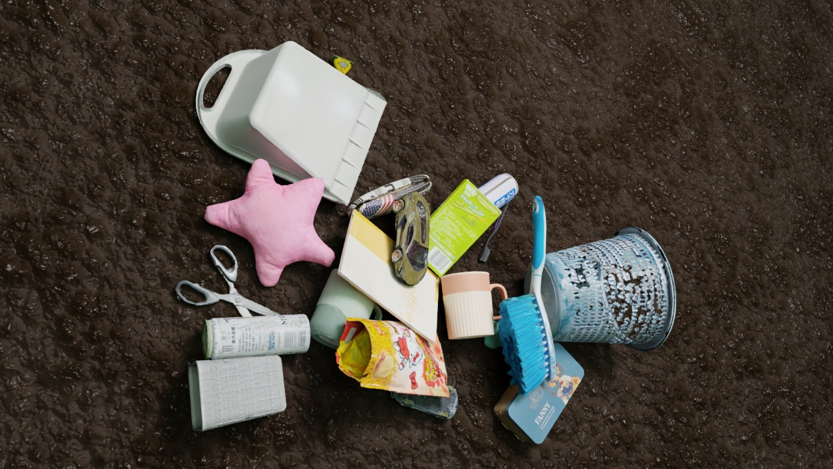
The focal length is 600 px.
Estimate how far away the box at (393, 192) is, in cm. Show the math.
Edge pixels: (346, 213), (429, 179)
Actual size ~ 15.3 cm
Size in the image = sqrt((429 - 346)**2 + (213 - 179)**2) = 90 px
Depth = focal length * actual size / size in the image = 600 * 15.3 / 90 = 102.0 cm
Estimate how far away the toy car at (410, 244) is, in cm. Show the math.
Edge pixels: (411, 192), (409, 285)
Actual size ~ 15.2 cm
Size in the image = sqrt((411 - 409)**2 + (285 - 192)**2) = 93 px
Depth = focal length * actual size / size in the image = 600 * 15.2 / 93 = 98.1 cm
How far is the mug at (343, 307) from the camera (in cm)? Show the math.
Edge pixels: (329, 274), (381, 319)
Actual size ~ 10.6 cm
Size in the image = sqrt((381 - 329)**2 + (319 - 274)**2) = 69 px
Depth = focal length * actual size / size in the image = 600 * 10.6 / 69 = 92.2 cm
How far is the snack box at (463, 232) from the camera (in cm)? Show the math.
Edge pixels: (491, 201), (429, 268)
Actual size ~ 15.7 cm
Size in the image = sqrt((491 - 429)**2 + (268 - 201)**2) = 91 px
Depth = focal length * actual size / size in the image = 600 * 15.7 / 91 = 103.5 cm
